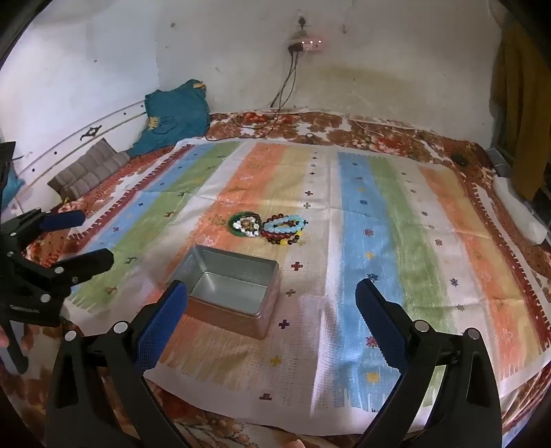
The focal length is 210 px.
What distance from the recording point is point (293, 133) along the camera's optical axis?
2.905ft

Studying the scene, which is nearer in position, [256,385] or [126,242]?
[256,385]

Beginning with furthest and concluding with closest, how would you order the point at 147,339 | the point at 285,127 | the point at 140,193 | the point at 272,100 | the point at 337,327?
the point at 272,100, the point at 285,127, the point at 140,193, the point at 337,327, the point at 147,339

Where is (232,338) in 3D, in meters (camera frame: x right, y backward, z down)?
(-0.059, -0.262, 0.157)

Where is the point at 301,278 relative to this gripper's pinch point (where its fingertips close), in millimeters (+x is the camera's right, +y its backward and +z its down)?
(43, -211, 51)

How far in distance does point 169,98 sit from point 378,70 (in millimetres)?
1175

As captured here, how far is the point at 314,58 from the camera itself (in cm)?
80.4

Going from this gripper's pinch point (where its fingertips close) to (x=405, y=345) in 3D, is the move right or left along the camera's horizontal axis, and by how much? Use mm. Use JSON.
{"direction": "right", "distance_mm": 48}

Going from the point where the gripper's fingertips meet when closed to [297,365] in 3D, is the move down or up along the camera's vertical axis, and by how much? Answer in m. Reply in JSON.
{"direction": "down", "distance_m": 0.138}

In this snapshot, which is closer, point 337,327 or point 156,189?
point 337,327

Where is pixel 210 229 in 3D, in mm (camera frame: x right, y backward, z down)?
(-139, -444, 9)

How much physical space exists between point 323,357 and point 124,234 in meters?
0.500

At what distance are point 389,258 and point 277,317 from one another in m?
0.244

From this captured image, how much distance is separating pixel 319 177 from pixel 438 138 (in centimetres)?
82.8

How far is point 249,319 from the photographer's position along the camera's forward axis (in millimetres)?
230

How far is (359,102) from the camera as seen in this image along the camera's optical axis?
2.937ft

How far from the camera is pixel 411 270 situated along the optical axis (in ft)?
1.116

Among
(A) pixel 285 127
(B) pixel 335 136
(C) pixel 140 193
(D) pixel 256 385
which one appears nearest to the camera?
(D) pixel 256 385

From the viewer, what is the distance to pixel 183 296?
0.104m

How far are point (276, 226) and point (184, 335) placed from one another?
0.279 metres

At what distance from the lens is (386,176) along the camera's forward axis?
61.8 centimetres

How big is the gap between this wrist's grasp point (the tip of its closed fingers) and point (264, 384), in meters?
0.172

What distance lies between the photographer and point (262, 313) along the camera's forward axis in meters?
0.235

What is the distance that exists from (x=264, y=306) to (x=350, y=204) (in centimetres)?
35.2

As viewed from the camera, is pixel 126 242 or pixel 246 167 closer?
pixel 126 242

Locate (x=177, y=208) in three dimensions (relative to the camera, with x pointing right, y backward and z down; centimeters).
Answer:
(-24.8, -50.0, -4.4)

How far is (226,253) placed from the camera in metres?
0.310
